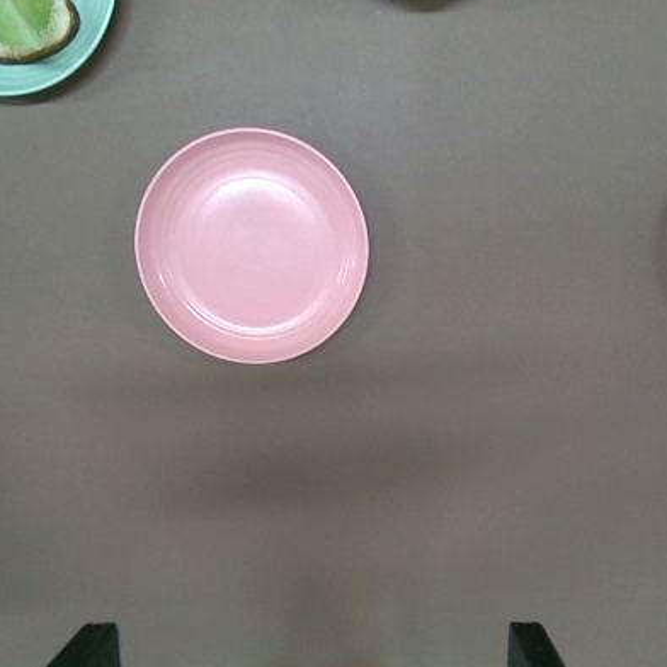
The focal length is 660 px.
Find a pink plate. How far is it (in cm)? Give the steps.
Pixel: (252, 228)
Edge pixels: (168, 162), (335, 329)
Size in the image = sqrt((335 - 168)**2 + (329 - 162)**2) = 236 px
True size ~ 19.7 cm
Distance = focal length * true size / size in the image = 660 * 19.7 / 236 = 55.1 cm
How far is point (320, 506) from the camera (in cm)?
65.8
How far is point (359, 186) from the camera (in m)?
0.575
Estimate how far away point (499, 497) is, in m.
0.664
